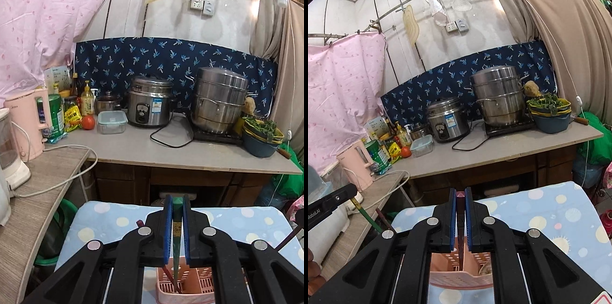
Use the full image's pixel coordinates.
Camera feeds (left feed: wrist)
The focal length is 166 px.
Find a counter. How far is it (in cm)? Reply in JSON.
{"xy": [203, 156], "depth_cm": 70.1}
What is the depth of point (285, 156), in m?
0.847
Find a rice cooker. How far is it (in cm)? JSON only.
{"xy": [149, 105], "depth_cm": 78.9}
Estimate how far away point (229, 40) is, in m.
0.964
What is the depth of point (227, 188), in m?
0.902
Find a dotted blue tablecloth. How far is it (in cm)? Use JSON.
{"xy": [243, 220], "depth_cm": 45.4}
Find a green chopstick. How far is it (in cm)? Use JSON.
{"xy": [175, 239], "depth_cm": 11.1}
